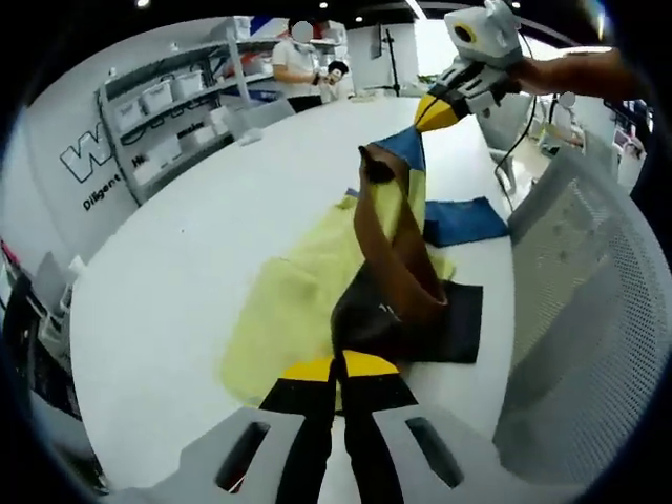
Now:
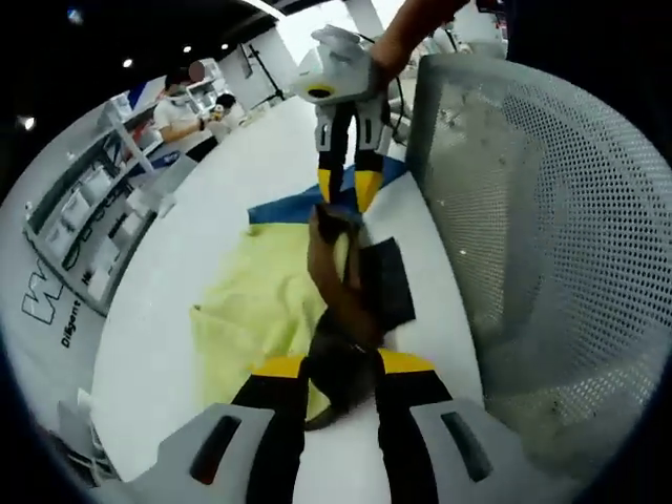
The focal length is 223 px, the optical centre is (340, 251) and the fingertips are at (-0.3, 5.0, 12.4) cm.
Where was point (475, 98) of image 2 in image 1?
[588, 212]
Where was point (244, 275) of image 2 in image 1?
[331, 244]
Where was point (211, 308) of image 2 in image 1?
[296, 265]
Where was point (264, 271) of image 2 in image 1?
[349, 246]
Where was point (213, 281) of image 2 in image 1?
[292, 241]
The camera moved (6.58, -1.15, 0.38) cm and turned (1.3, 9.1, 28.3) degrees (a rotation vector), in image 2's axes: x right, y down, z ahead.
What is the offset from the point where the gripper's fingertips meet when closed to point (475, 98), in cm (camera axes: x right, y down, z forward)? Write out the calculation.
In image 1: (588, 212)
Lens distortion: too large to triangulate
Depth ≈ 14.8 cm
Right of the camera ≈ 13.1 cm
Down from the camera ≈ -14.9 cm
From the fingertips = (right, down, depth) − fingertips = (13.1, -14.9, 14.8) − (-0.3, 5.0, 12.4) = (13.4, -19.9, 2.4) cm
Between the fingers? no
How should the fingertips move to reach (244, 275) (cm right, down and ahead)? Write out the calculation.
In image 1: (331, 244)
Lens distortion: too large to triangulate
Depth ≈ 25.0 cm
Right of the camera ≈ -11.5 cm
Down from the camera ≈ 2.9 cm
From the fingertips = (right, down, depth) − fingertips = (-11.5, 2.9, 25.0) − (-0.3, 5.0, 12.4) = (-11.2, -2.1, 12.6) cm
Between the fingers? no
